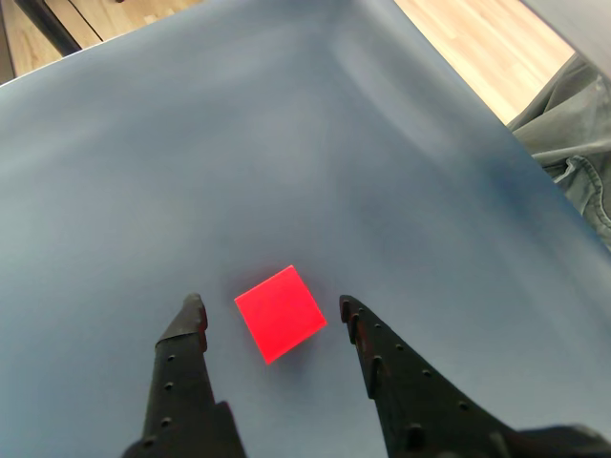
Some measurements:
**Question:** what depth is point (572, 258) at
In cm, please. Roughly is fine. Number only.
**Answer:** 17

